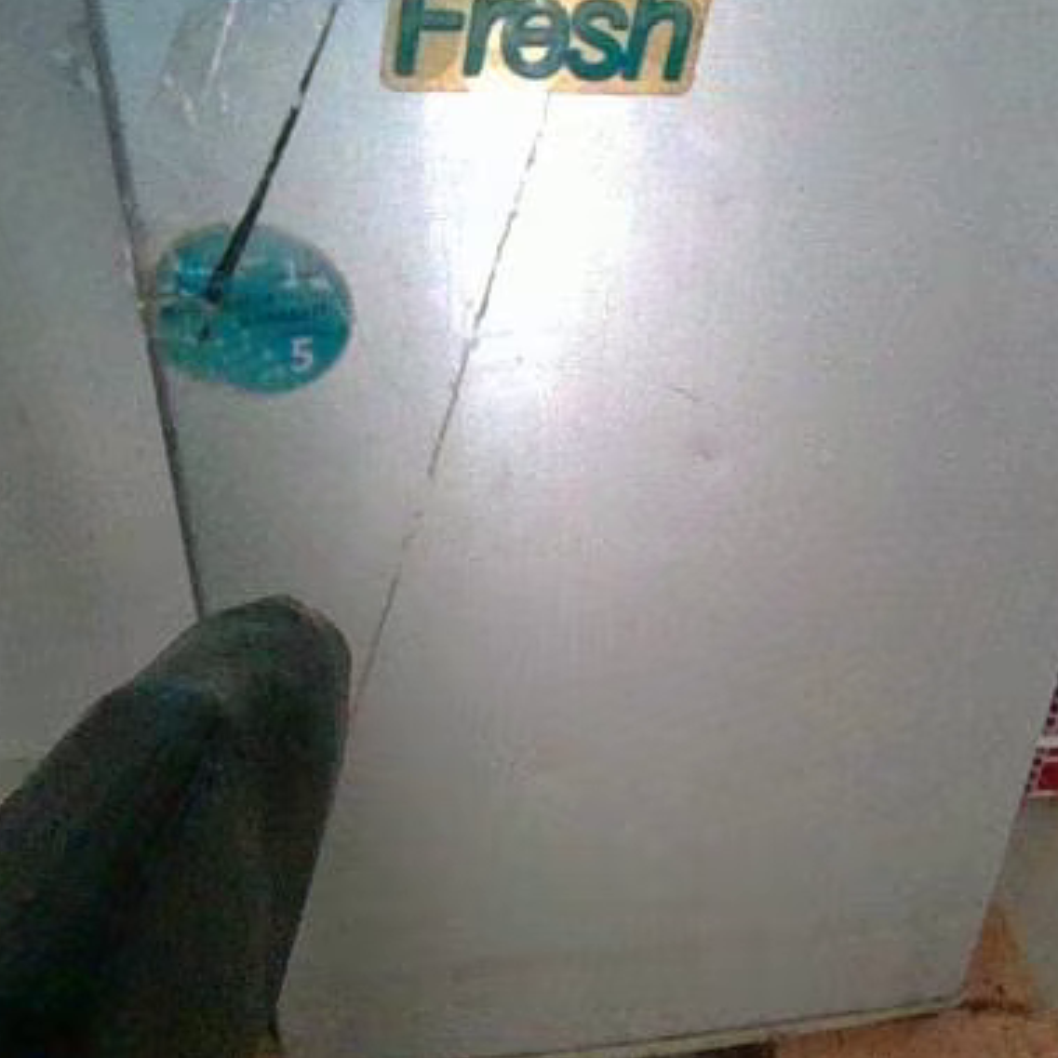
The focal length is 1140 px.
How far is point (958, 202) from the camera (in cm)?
48.4
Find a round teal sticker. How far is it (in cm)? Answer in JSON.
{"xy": [255, 308], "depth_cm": 46.2}
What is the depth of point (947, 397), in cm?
53.6
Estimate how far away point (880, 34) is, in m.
0.443
